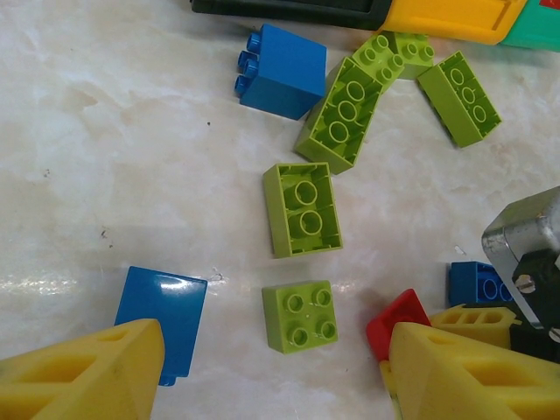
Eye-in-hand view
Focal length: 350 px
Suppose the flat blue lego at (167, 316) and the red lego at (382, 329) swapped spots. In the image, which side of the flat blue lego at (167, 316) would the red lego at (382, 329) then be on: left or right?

left

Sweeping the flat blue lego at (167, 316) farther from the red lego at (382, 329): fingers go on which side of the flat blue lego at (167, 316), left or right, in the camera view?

right

